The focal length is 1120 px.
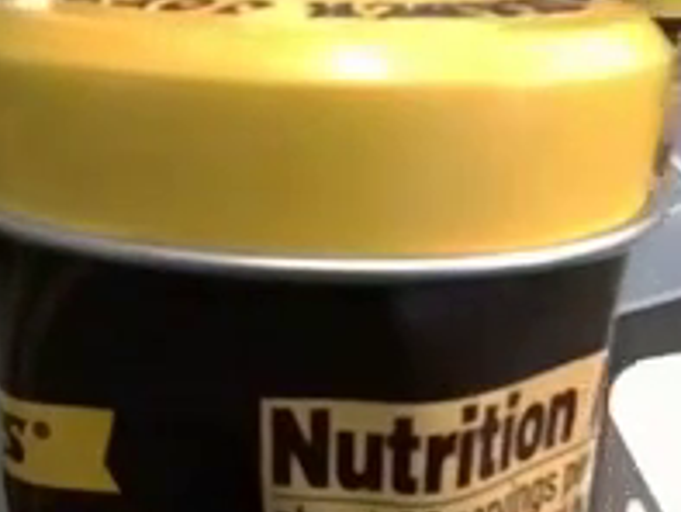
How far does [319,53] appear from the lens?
0.199 ft

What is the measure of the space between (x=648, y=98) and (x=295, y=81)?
2.3 cm

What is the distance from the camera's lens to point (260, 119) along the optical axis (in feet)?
0.200

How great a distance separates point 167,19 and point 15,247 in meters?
0.017

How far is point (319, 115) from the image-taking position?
0.061 m

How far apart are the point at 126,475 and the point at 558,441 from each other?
2.8 centimetres

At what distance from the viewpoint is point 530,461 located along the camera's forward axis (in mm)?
71

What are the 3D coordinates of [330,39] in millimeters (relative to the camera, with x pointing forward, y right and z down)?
(61, -1, -11)

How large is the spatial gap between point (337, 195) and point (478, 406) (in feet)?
0.052

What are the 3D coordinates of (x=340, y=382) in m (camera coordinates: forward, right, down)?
(0.065, 0.000, 0.007)

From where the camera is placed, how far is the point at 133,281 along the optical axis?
65 millimetres

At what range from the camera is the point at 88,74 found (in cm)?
6.2

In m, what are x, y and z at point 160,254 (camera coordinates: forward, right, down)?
(0.063, -0.010, 0.000)

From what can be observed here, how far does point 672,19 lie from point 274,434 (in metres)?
0.503

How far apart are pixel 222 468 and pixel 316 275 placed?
0.014 meters

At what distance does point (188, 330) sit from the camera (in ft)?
0.214

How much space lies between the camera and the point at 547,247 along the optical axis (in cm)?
6.7

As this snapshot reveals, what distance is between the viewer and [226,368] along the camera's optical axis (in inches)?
2.59
